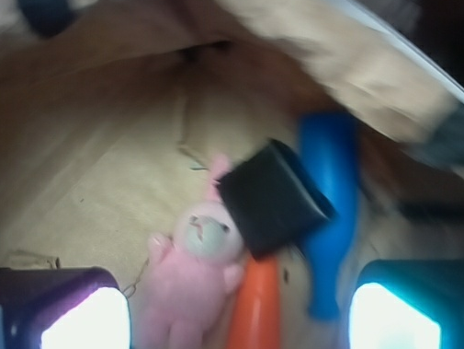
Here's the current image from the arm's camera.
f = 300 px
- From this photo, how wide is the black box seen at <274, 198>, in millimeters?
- ~44 mm
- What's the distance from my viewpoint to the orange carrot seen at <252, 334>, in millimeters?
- ~151 mm
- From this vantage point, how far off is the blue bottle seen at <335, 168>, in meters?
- ~0.158 m
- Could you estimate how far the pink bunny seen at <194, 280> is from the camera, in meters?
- ~0.143 m
